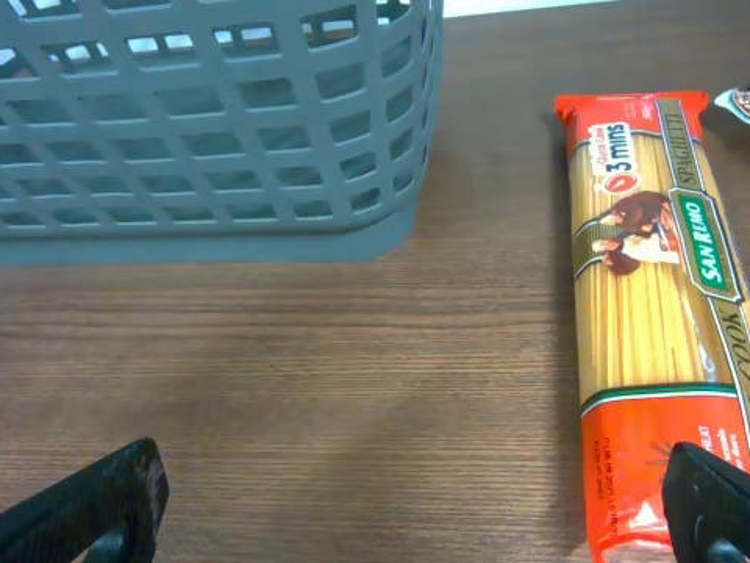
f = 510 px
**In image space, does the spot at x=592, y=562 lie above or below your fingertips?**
The spot at x=592, y=562 appears below the fingertips in the photo.

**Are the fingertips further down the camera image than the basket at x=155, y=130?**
Yes.

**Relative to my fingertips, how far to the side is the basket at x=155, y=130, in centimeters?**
My estimate is 12.1 cm left.

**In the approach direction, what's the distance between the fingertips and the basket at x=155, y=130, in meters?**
Still 0.166 m.

